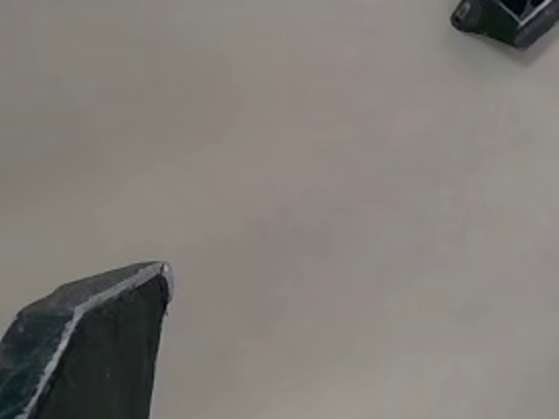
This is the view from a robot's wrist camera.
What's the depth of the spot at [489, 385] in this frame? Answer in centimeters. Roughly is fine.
The spot at [489, 385] has a depth from the camera of 21cm.

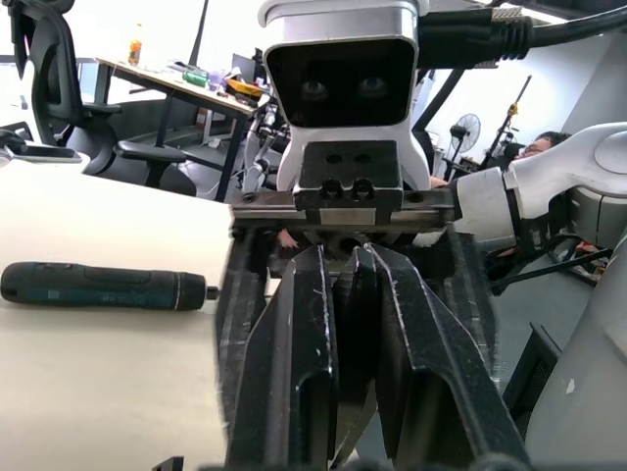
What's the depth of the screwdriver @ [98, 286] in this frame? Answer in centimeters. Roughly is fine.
The screwdriver @ [98, 286] has a depth from the camera of 35cm.

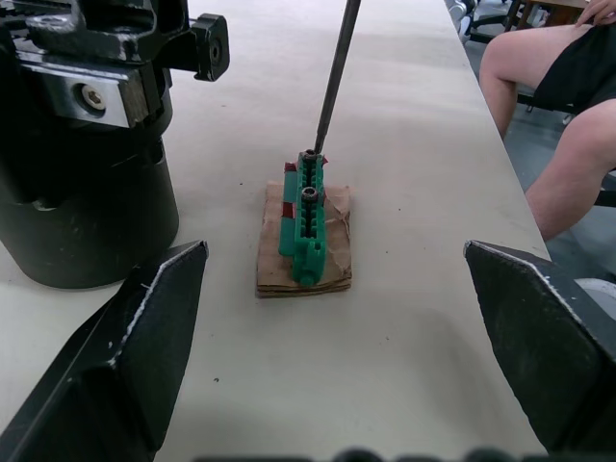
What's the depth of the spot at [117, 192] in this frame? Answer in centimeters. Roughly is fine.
The spot at [117, 192] has a depth from the camera of 9cm.

